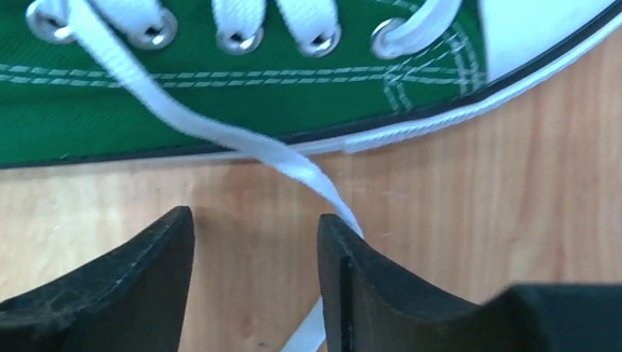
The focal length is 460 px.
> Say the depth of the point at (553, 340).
3.3 centimeters.
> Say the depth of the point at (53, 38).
8.3 centimeters.
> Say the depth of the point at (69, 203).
15.1 centimeters.
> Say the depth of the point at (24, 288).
15.7 centimeters.
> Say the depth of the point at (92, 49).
8.4 centimeters.
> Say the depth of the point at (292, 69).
10.5 centimeters.
